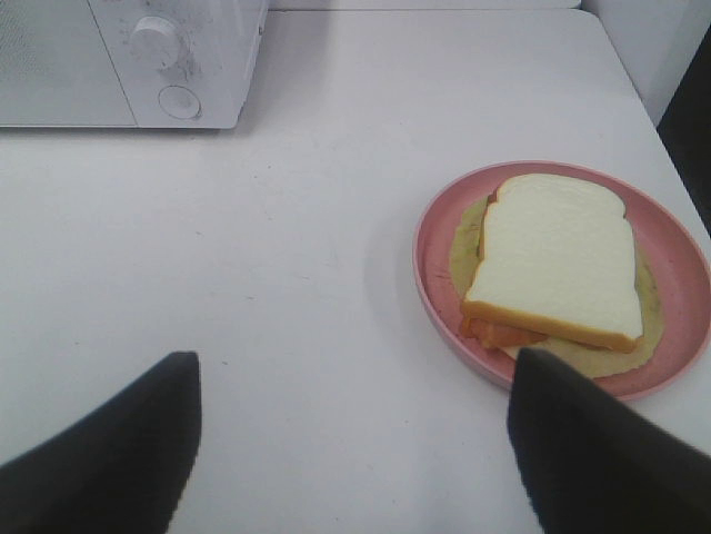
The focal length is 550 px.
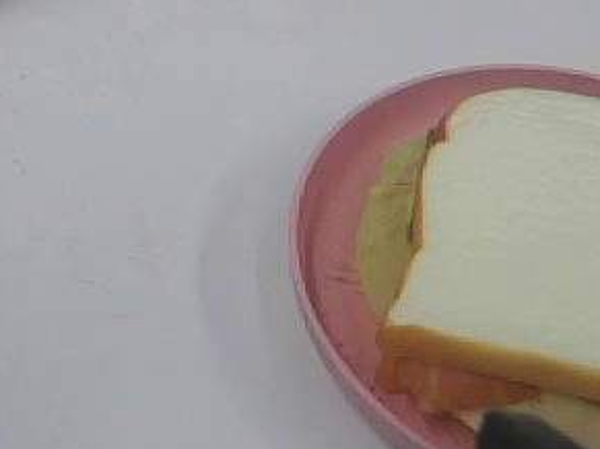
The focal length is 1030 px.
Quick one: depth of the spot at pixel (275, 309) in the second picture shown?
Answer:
42.5 centimeters
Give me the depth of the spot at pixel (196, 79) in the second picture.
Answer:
51.1 centimeters
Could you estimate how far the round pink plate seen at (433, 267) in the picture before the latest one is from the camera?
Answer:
42.5 centimeters
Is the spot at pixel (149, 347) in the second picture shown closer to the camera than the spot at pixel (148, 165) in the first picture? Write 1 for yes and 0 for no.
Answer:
1
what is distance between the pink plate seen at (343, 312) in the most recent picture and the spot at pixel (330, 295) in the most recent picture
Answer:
0.9 centimeters
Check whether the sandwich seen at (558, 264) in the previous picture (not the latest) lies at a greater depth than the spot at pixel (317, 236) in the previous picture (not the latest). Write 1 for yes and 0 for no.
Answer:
0
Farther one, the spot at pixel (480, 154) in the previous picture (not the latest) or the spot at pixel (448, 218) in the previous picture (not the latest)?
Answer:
the spot at pixel (480, 154) in the previous picture (not the latest)
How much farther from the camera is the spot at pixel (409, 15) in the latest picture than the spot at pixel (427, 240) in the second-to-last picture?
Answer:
12.3 centimeters
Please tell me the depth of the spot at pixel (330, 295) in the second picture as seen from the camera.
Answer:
42.3 centimeters
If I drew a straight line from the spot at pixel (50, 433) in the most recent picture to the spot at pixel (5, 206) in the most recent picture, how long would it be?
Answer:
11.7 centimeters
